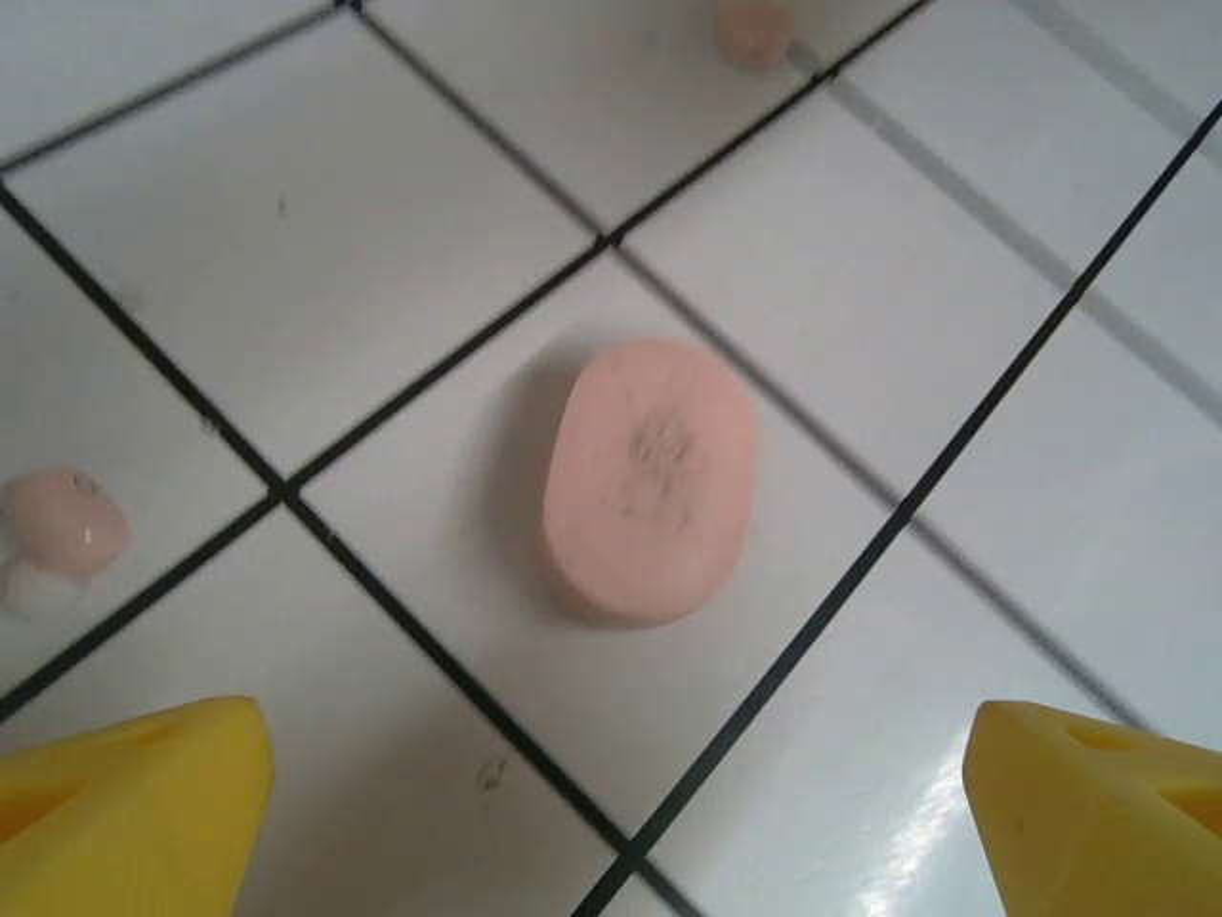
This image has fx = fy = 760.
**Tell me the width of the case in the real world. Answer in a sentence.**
My estimate is 4.2 centimeters.

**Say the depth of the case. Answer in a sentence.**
The depth is 14.9 centimeters.

